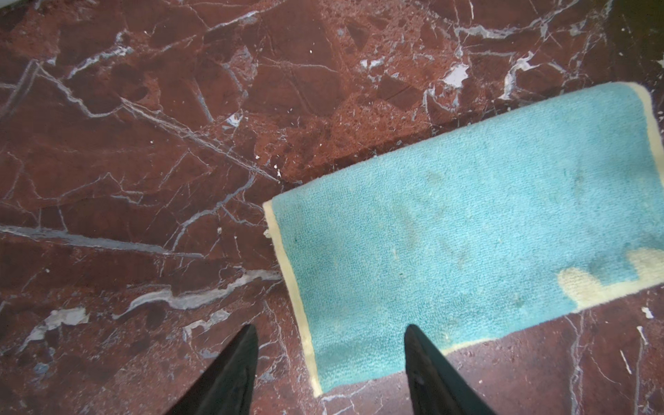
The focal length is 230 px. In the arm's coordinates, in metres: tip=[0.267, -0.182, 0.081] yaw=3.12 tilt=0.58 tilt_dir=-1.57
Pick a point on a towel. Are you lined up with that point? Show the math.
Towel: pixel (466, 233)
Going straight down, the gripper lands at: (329, 302)
Offset right in the image ≈ 0.090 m
Offset up in the image ≈ 0.040 m
Image right, in the arm's axes = (cos(yaw), sin(yaw)) = (cos(3.12), sin(3.12)) = (-1.000, 0.022)
Image up, in the arm's axes = (-sin(yaw), cos(yaw)) = (-0.022, -1.000)
Move = offset right · image right + offset up · image up = 0.090 · (-1.000, 0.022) + 0.040 · (-0.022, -1.000) = (-0.091, -0.038) m
New position = tip + move = (0.267, -0.182) + (-0.091, -0.038) = (0.176, -0.220) m
Length of the move = √((-0.091)² + (-0.038)²) = 0.099 m
Lined up (within 0.02 m)? 0.099 ≥ 0.02, so no
